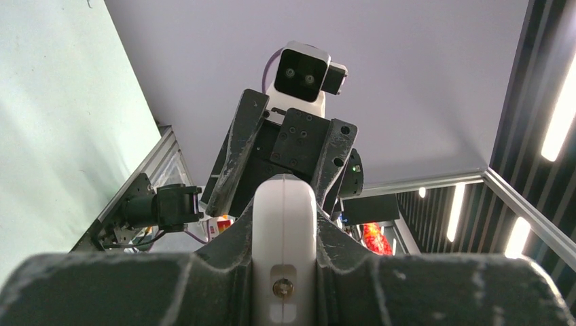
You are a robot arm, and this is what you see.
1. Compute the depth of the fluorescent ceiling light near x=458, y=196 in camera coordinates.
Looking through the camera, the fluorescent ceiling light near x=458, y=196 is about 3250 mm away.
